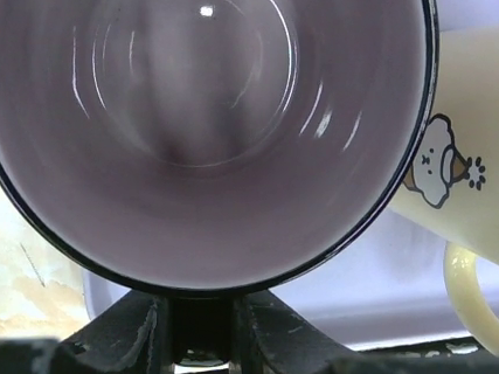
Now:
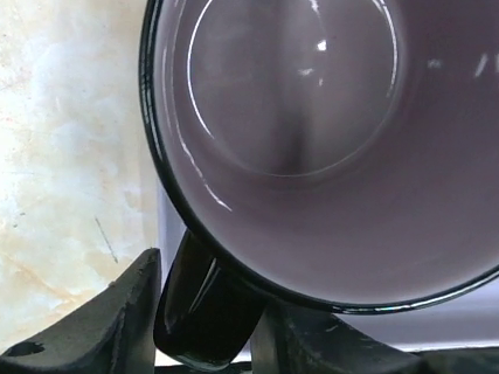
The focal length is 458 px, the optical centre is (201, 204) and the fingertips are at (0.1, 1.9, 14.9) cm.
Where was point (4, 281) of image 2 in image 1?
out of view
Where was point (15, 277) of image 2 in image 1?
out of view
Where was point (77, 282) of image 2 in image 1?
[6, 307]
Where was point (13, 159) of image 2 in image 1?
out of view
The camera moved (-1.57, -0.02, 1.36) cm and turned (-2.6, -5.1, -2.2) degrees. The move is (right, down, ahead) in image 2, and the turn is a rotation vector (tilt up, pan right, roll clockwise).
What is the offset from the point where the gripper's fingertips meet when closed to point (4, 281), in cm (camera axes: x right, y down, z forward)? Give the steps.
Match in image 1: out of view, so can't triangulate
Estimated depth ≈ 17.9 cm
Right of the camera = (x - centre x) · depth / focal length = (4 - 201) · 17.9 / 458 = -7.7 cm
Down from the camera = (y - centre y) · depth / focal length = (281 - 204) · 17.9 / 458 = 3.0 cm
Offset = (right, down, depth) - fingertips = (-7.7, 3.0, 17.9) - (0.1, 1.9, 14.9) = (-7.8, 1.1, 3.0) cm
Is that point where the fingertips would close? no
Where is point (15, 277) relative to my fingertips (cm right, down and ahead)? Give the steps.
Match in image 1: out of view, so can't triangulate
Estimated depth ≈ 17.9 cm
Right of the camera = (x - centre x) · depth / focal length = (15 - 201) · 17.9 / 458 = -7.3 cm
Down from the camera = (y - centre y) · depth / focal length = (277 - 204) · 17.9 / 458 = 2.9 cm
Offset = (right, down, depth) - fingertips = (-7.3, 2.9, 17.9) - (0.1, 1.9, 14.9) = (-7.4, 1.0, 3.0) cm
Is that point where the fingertips would close? no
